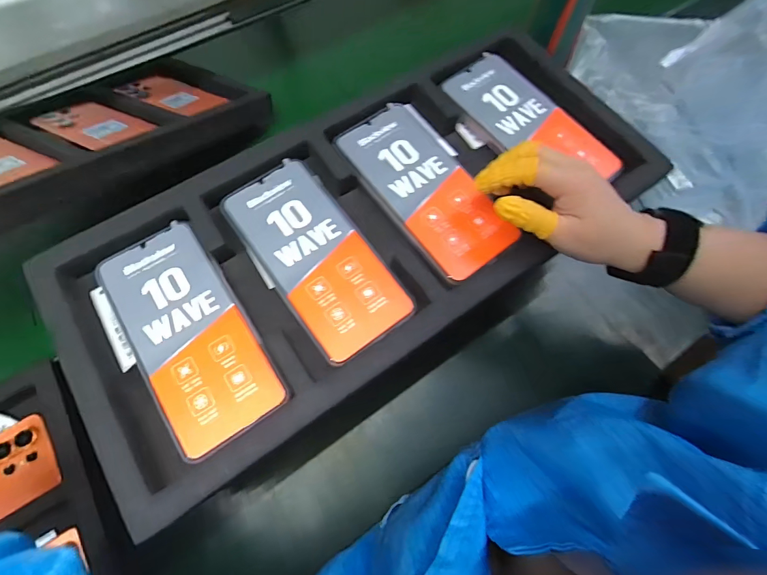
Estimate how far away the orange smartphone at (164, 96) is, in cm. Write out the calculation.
Edge pixels: (114, 89), (228, 102)
Real span across the line of sight ≈ 15.8 cm
Apparent span = √((228 - 114)² + (102 - 89)²) = 115 px
Focal length ≈ 380 px
Distance = focal length × real span / apparent span = 380 × 15.8 / 115 = 52.2 cm
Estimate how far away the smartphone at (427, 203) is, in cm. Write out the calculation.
Edge pixels: (369, 118), (487, 264)
Real span across the line of sight ≈ 16.0 cm
Apparent span = √((487 - 369)² + (264 - 118)²) = 188 px
Distance = focal length × real span / apparent span = 380 × 16.0 / 188 = 32.3 cm
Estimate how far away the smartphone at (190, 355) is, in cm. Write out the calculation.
Edge pixels: (137, 243), (239, 432)
Real span across the line of sight ≈ 15.7 cm
Apparent span = √((239 - 137)² + (432 - 243)²) = 215 px
Distance = focal length × real span / apparent span = 380 × 15.7 / 215 = 27.7 cm
